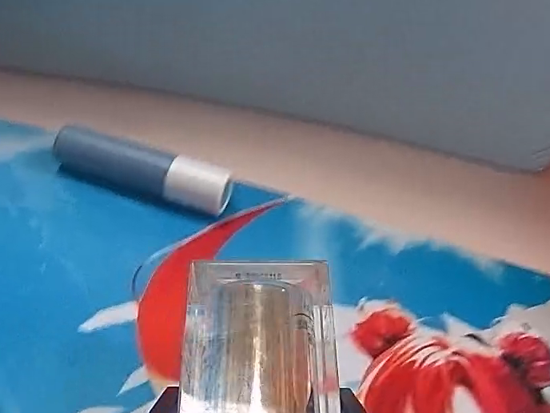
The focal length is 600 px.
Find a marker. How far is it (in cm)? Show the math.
Position in the image: (131, 166)
Edges: (135, 193), (148, 146)
Size in pixels = √((148 − 135)² + (193 − 146)²) = 49 px
True size ≈ 1.9 cm
Depth = focal length × true size ÷ size in pixels = 600 × 1.9 ÷ 49 = 23.3 cm
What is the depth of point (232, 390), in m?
0.123
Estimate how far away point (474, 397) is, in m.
0.193
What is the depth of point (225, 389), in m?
0.123
